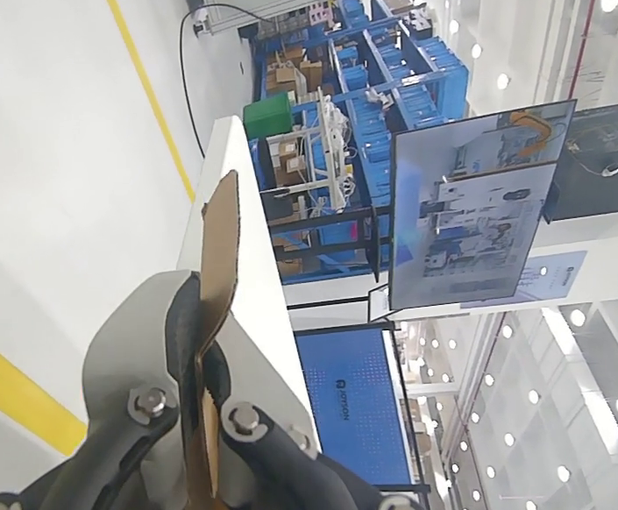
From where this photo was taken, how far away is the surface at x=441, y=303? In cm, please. about 322.1 centimetres
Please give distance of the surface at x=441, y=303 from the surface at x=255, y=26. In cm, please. about 394.1 centimetres
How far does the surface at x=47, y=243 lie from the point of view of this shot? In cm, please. about 94.6 centimetres
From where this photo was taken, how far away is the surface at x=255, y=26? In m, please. about 5.210 metres
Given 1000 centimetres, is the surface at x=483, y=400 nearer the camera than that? yep
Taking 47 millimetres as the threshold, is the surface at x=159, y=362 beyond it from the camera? yep
